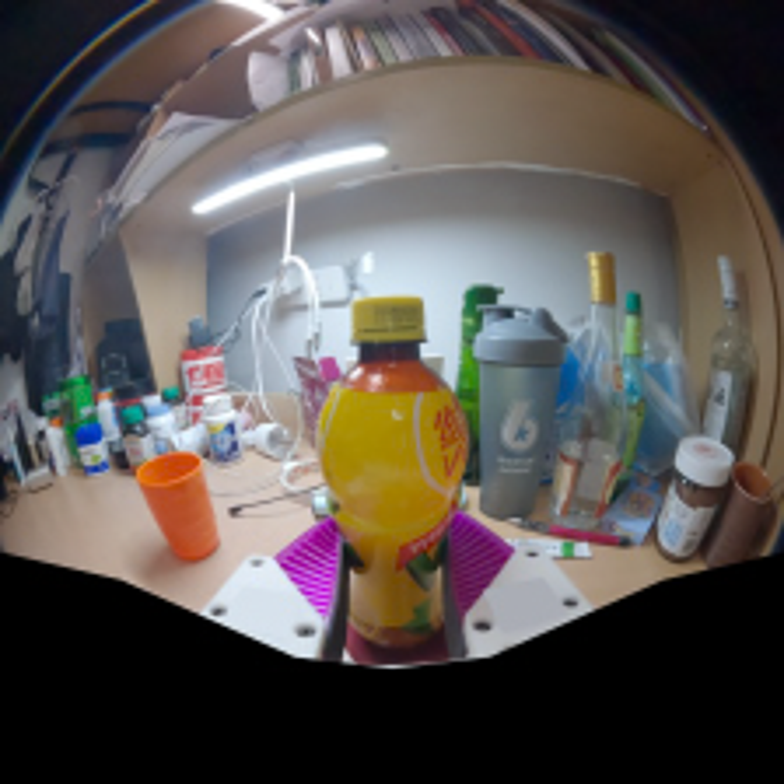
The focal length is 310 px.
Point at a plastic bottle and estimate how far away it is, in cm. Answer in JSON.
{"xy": [393, 435], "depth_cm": 8.4}
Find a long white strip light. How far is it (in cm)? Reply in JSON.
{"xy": [337, 159], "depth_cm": 27.4}
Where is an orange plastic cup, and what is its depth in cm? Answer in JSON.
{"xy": [173, 484], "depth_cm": 19.7}
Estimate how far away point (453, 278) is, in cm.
53.7
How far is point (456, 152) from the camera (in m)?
0.32
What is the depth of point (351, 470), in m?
0.09
